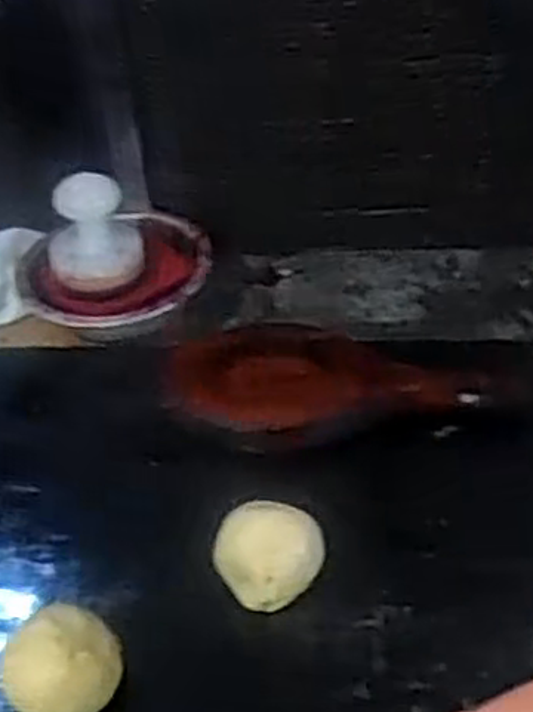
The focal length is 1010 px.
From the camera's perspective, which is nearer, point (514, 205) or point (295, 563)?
point (295, 563)

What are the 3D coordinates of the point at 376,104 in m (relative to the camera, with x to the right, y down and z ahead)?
(0.103, -0.235, 0.974)

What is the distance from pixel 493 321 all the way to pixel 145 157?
0.389 meters

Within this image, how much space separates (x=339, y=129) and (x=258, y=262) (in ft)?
0.505

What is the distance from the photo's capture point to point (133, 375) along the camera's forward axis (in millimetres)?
851

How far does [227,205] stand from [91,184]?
0.227m

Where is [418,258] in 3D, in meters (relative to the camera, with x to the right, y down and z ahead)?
(0.152, -0.097, 1.028)

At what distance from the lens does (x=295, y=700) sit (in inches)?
24.93

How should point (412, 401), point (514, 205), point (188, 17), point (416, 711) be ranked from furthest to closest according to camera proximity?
point (514, 205), point (188, 17), point (412, 401), point (416, 711)

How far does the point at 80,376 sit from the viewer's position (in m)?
0.856

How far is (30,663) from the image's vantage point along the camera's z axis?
1.993ft

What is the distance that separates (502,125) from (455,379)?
30.1 cm

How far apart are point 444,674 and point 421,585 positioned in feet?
0.238

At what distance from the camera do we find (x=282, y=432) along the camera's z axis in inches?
31.68

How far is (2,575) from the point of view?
710 mm

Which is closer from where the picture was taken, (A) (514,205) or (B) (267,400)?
(B) (267,400)

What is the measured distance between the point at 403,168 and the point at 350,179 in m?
0.056

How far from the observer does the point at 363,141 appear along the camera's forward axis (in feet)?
3.345

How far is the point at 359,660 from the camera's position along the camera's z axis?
2.146 ft

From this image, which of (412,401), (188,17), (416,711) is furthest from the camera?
(188,17)

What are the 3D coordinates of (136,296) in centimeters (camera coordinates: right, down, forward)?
(-12.0, -5.4, 93.8)

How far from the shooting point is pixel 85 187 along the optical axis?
898mm

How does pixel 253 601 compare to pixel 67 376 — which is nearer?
pixel 253 601
